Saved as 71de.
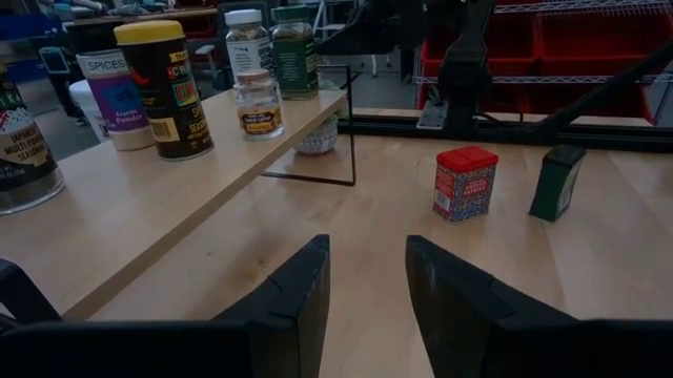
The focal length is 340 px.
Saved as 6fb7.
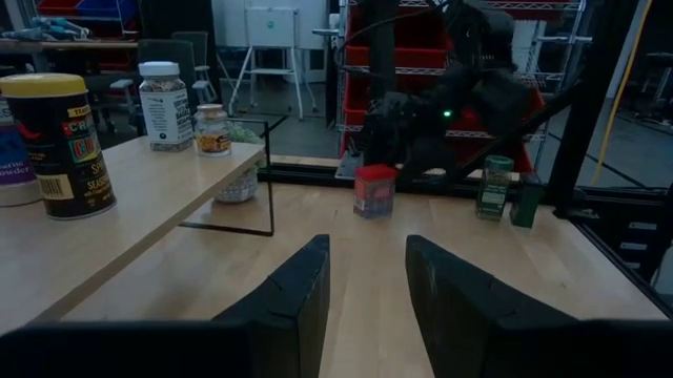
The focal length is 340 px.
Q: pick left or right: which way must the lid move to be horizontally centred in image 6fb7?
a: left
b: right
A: b
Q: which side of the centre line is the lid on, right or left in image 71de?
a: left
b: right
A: a
